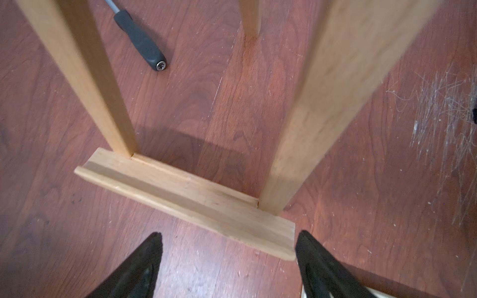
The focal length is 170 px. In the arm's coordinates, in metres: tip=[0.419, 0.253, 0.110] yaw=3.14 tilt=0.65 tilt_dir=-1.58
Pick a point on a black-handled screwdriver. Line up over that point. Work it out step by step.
Black-handled screwdriver: at (140, 41)
Where the gripper would land: (231, 223)
Error right in the image ≈ -0.114 m
Error up in the image ≈ 0.191 m
Image right, in the arm's axes = (cos(yaw), sin(yaw)) = (cos(3.14), sin(3.14)) = (-1.000, 0.002)
Image up, in the arm's axes = (-sin(yaw), cos(yaw)) = (-0.002, -1.000)
Move = error right × image right + error up × image up = -0.114 × (-1.000, 0.002) + 0.191 × (-0.002, -1.000) = (0.114, -0.191) m
Target = tip + move = (0.419, 0.253) + (0.114, -0.191) = (0.533, 0.062) m
Length of the move = √(0.114² + (-0.191)²) = 0.222 m
Lined up to begin with (within 0.02 m)? 0.222 ≥ 0.02, so no
